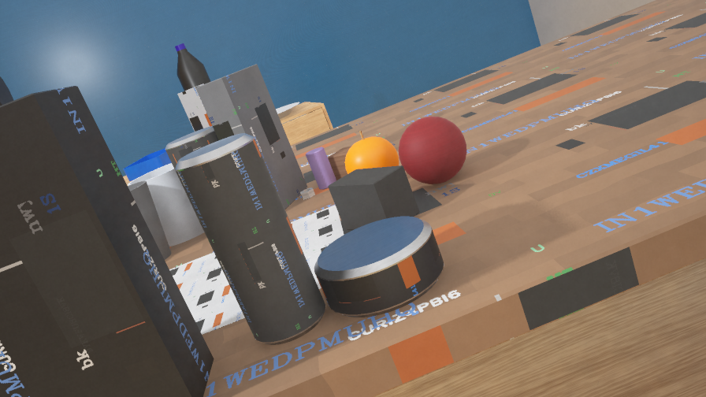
Based on this photo, what's the distance between the can at (379, 267) and the box at (257, 118)?
391 millimetres
Based on this photo, what's the distance between the cylinder at (321, 168) and the ball at (432, 150)?
213 millimetres
Based on this photo, what's the distance between the surface at (492, 79) and the surface at (169, 213)?
610 millimetres
Based on this photo, what's the distance between the surface at (315, 251) and the surface at (177, 341)?
197 millimetres
Based on this photo, what's the distance between the surface at (157, 222) and the surface at (54, 380)?
377 millimetres
Tell which is farther away: the cylinder at (321, 168) or the can at (379, 267).
the cylinder
I want to know how far the ball at (432, 150) is from the camera.
548 millimetres
